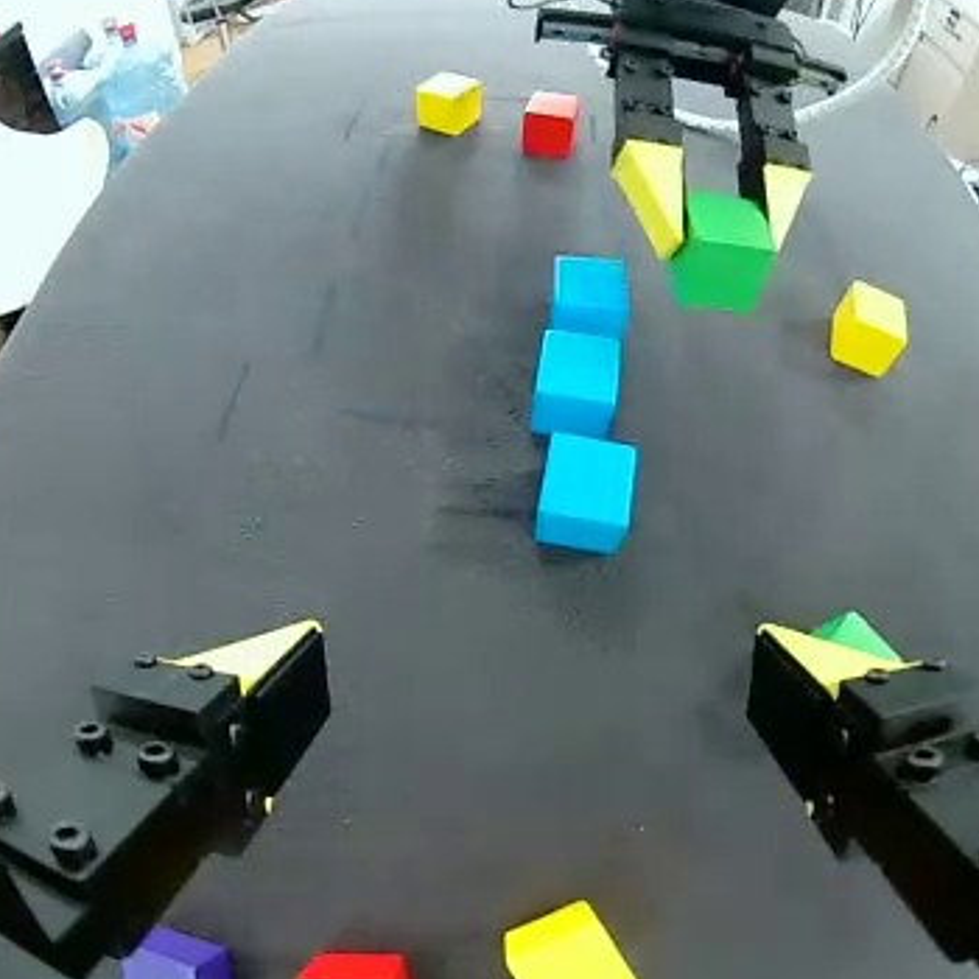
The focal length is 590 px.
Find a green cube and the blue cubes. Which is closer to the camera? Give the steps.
Green cube: at (725, 264), depth ≈ 18.6 cm
Blue cubes: at (577, 381), depth ≈ 21.6 cm
Compare the depths: 18.6 < 21.6
Answer: green cube
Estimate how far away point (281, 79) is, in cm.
39.0
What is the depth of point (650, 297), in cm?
28.1
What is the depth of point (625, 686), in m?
0.19
